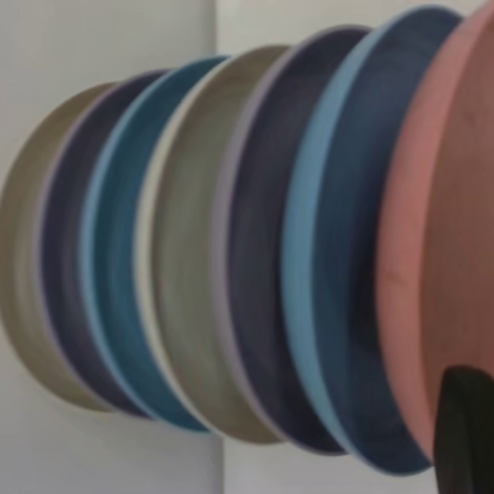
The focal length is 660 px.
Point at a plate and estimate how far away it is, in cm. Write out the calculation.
Location: (175, 207)
Opposite edges: (204, 421), (211, 72)
Apparent span = sqrt((211 - 204)^2 + (421 - 72)^2) = 349 px
Real span: about 14.8 cm
Depth = focal length * real span / apparent span = 660 * 14.8 / 349 = 28.0 cm
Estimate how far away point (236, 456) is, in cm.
49.4
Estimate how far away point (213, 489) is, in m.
0.49
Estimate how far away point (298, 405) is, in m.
0.27
